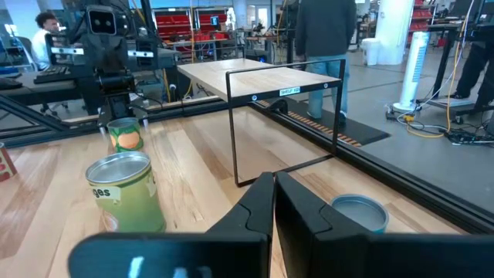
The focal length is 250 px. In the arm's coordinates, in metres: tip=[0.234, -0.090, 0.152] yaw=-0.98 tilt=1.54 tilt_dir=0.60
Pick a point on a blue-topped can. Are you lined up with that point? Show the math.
Blue-topped can: at (357, 213)
Where the gripper would land if lowered vertically: below the picture
Offset right in the picture ≈ 0.117 m
Offset up in the picture ≈ 0.155 m
Picture right, in the arm's axes = (cos(yaw), sin(yaw)) = (cos(-0.98), sin(-0.98)) = (0.557, -0.830)
Picture up, in the arm's axes = (-sin(yaw), cos(yaw)) = (0.830, 0.557)
Move = offset right × picture right + offset up × picture up = 0.117 × (0.557, -0.830) + 0.155 × (0.830, 0.557) = (0.194, -0.011) m
Goal = tip + move = (0.234, -0.090) + (0.194, -0.011) = (0.428, -0.101) m
Length of the move = √(0.194² + (-0.011)²) = 0.194 m
Lined up (within 0.02 m)? 0.194 ≥ 0.02, so no
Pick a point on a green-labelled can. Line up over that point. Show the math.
Green-labelled can: at (123, 192)
Where the gripper would land if lowered vertically: below the picture
Offset right in the picture ≈ -0.152 m
Offset up in the picture ≈ 0.129 m
Picture right, in the arm's axes = (cos(yaw), sin(yaw)) = (cos(-0.98), sin(-0.98)) = (0.557, -0.830)
Picture up, in the arm's axes = (-sin(yaw), cos(yaw)) = (0.830, 0.557)
Move = offset right × picture right + offset up × picture up = -0.152 × (0.557, -0.830) + 0.129 × (0.830, 0.557) = (0.022, 0.198) m
Goal = tip + move = (0.234, -0.090) + (0.022, 0.198) = (0.256, 0.108) m
Length of the move = √(0.022² + 0.198²) = 0.199 m
Lined up before the move (within 0.02 m)? 0.199 ≥ 0.02, so no
